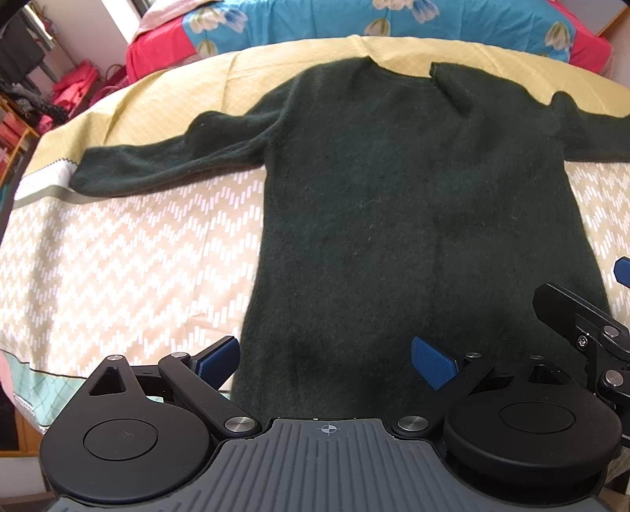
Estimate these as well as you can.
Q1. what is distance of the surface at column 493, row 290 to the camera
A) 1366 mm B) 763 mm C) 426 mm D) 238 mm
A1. D)

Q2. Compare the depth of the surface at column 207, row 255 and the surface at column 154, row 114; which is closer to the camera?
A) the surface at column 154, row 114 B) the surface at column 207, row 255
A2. B)

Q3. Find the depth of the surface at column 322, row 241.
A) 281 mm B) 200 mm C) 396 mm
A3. A)

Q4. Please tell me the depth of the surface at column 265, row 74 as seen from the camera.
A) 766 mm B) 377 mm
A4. B)

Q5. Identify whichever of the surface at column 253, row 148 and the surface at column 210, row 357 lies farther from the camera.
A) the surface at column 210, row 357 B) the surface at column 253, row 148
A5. B)

